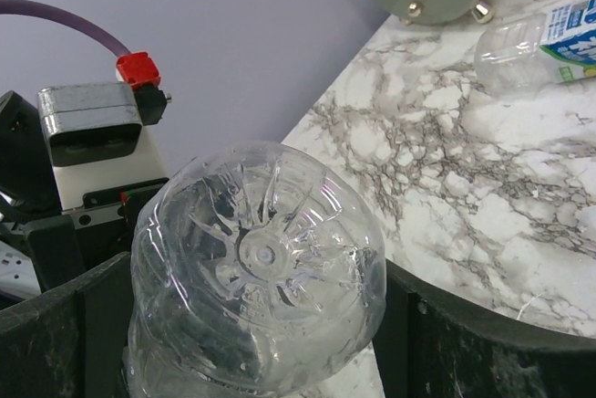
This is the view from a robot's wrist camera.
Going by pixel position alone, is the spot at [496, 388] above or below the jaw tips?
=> below
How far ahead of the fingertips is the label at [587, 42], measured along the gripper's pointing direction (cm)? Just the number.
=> 26.4
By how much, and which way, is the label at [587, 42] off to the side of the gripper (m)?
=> right 0.308
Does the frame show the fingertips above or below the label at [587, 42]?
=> below
